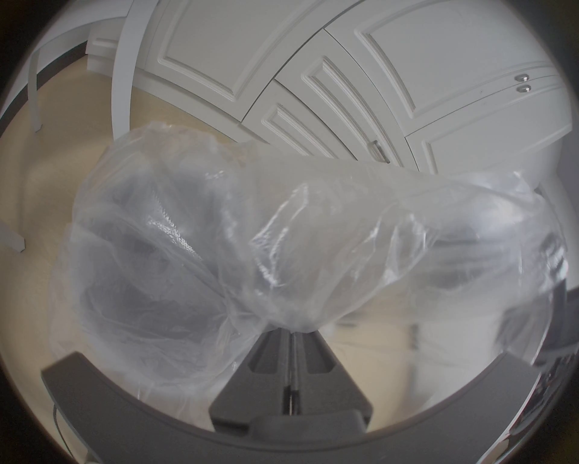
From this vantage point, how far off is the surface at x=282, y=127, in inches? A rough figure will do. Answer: 17
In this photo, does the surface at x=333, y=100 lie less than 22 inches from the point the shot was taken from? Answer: yep
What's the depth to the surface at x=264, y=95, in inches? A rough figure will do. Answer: 14
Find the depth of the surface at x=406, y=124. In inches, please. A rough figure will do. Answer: 14
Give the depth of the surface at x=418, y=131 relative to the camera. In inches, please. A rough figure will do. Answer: 14
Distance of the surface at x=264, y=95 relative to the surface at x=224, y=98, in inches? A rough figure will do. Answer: 5
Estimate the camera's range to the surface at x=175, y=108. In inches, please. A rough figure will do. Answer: 15
